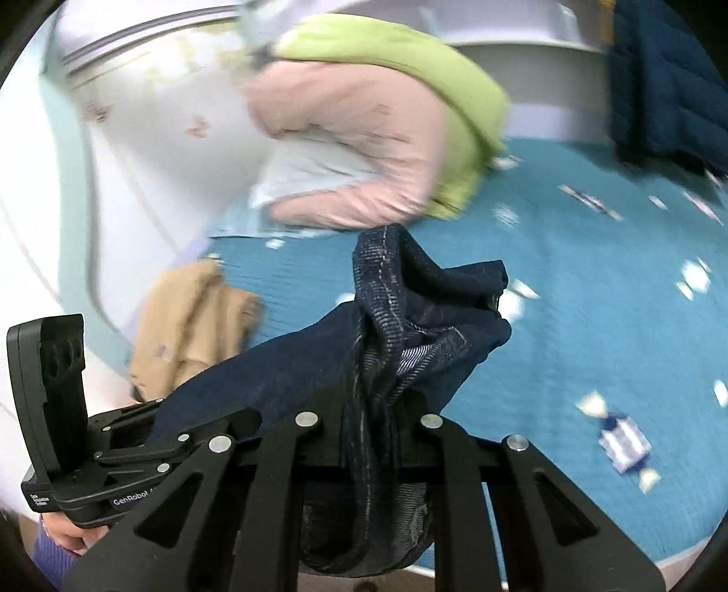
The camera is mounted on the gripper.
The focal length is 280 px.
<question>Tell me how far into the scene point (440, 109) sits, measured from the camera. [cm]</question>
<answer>46.1 cm</answer>
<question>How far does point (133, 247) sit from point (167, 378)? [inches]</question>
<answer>21.1 in</answer>
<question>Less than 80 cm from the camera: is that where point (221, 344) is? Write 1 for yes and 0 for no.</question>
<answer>1</answer>
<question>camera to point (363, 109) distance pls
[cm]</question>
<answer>45.8 cm</answer>
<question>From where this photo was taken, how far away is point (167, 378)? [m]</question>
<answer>0.321 m</answer>
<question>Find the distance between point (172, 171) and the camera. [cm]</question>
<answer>66.6 cm</answer>
